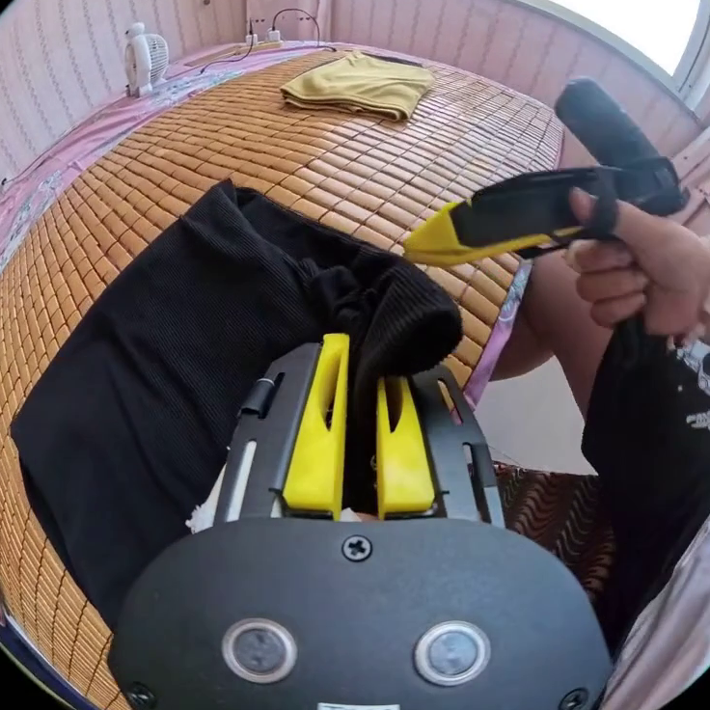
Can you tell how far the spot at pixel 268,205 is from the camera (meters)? The camera is 0.296 m from the spot at pixel 268,205.
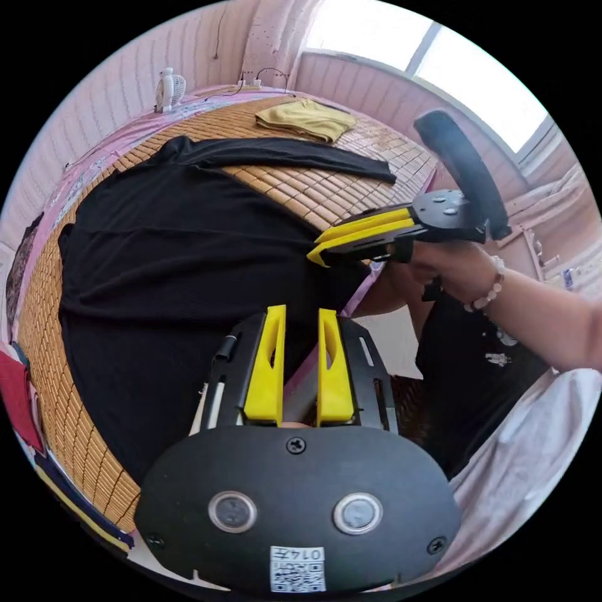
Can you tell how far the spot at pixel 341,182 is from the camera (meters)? The camera is 0.341 m from the spot at pixel 341,182.
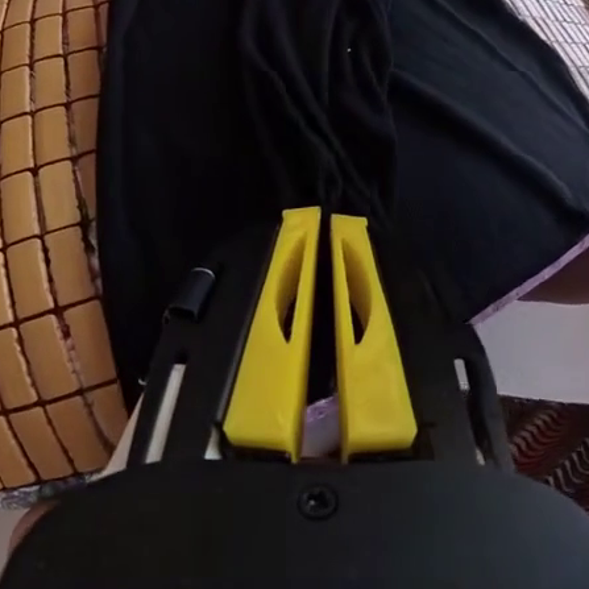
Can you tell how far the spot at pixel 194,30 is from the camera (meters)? The camera is 0.231 m from the spot at pixel 194,30.
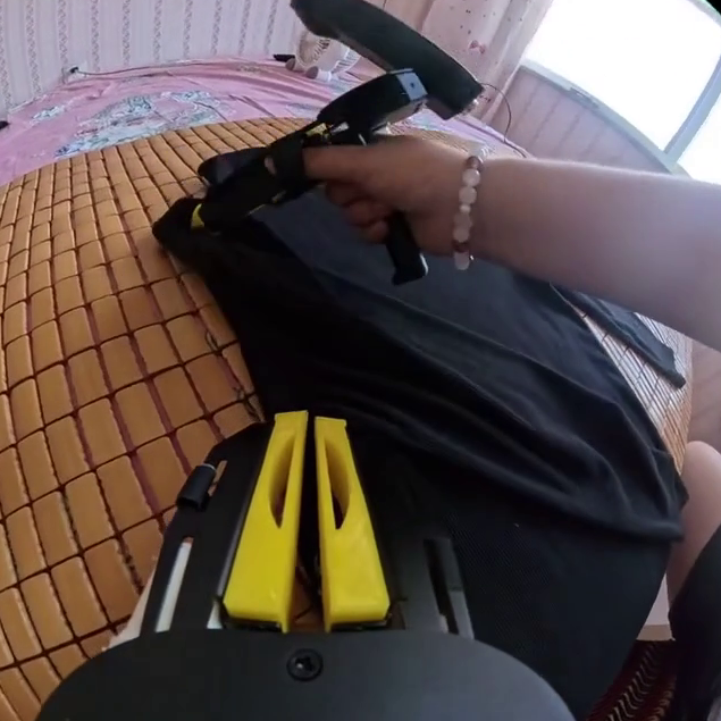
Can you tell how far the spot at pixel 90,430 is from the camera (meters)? The camera is 0.157 m from the spot at pixel 90,430.
